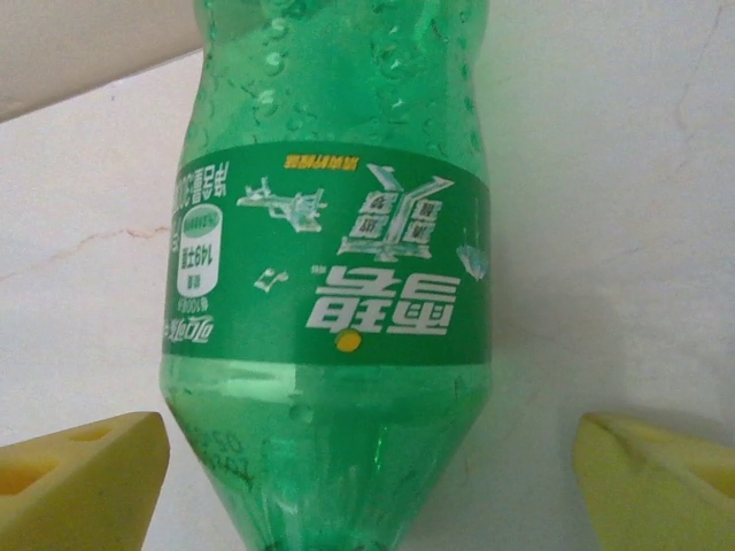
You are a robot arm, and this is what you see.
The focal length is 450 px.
What's the camera's distance to point (340, 181) (millimetres)? Number only.
=> 64
Compare the depth of point (466, 371) and point (231, 534). Which is farther?
=> point (231, 534)
Find the depth of point (249, 158). Measure in millimetres. Number only.
=> 67
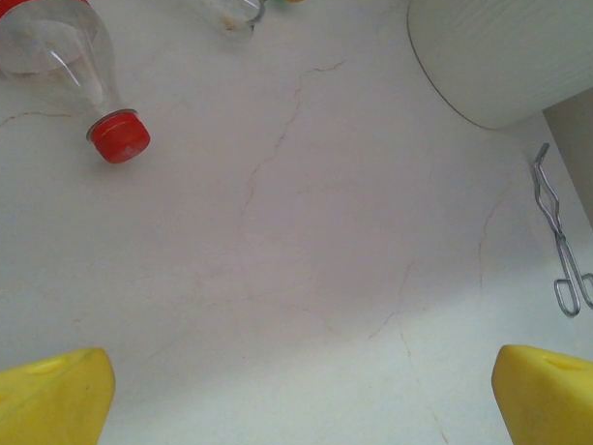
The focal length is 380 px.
What's the camera's distance to point (350, 359) (millimetres)? Number only.
=> 291
Compare the depth of point (75, 429) and point (313, 402). Which is farther?
=> point (313, 402)
Find the depth of point (176, 55). Measure in millimetres. Number only.
=> 297
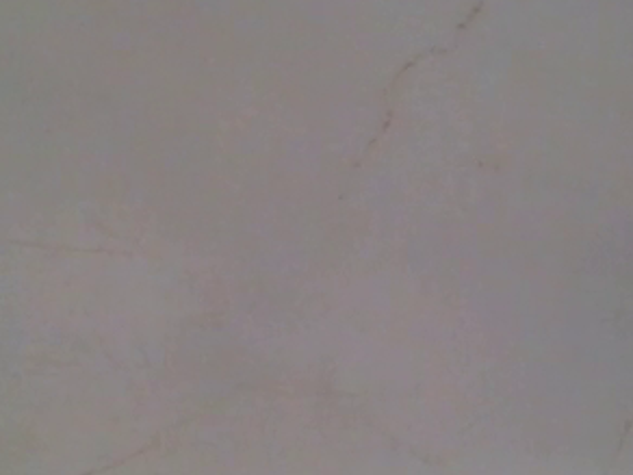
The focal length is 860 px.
What's the camera's distance to point (196, 424) (millimetres)? Number only.
=> 187
Compare the depth of point (189, 424) and point (289, 126). Which is farther?
=> point (289, 126)
Find the depth of point (200, 196). Measure in millimetres. Number only.
=> 196
